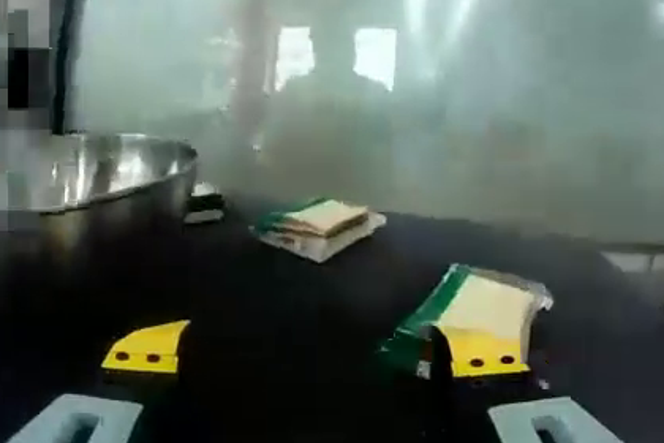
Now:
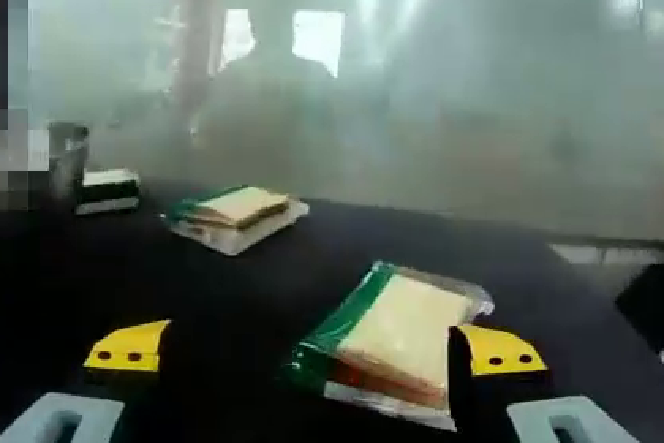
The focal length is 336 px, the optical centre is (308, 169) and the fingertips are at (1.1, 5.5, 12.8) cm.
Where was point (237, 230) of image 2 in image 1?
[326, 238]
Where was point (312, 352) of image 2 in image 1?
[407, 336]
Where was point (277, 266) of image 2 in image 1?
[357, 275]
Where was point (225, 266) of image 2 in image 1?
[312, 273]
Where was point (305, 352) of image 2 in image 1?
[400, 340]
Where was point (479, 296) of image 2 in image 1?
[541, 292]
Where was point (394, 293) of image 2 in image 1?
[471, 289]
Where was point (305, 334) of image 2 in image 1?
[391, 330]
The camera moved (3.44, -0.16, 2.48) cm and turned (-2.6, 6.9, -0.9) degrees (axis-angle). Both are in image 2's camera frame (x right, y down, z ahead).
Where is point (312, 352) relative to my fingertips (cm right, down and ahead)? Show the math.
Match in image 1: (407, 336)
Lens distortion: too large to triangulate
Estimated depth ~ 16.5 cm
Right of the camera ~ 0.2 cm
Down from the camera ~ 10.0 cm
Offset = (right, down, depth) - fingertips = (0.2, 10.0, 16.5) - (1.1, 5.5, 12.8) = (-0.9, 4.5, 3.7) cm
Is that point where the fingertips would close? no
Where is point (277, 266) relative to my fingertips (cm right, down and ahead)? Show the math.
Match in image 1: (357, 275)
Lens distortion: too large to triangulate
Estimated depth ~ 30.3 cm
Right of the camera ~ -2.9 cm
Down from the camera ~ 9.1 cm
Offset = (right, down, depth) - fingertips = (-2.9, 9.1, 30.3) - (1.1, 5.5, 12.8) = (-4.0, 3.6, 17.5) cm
Is that point where the fingertips would close? no
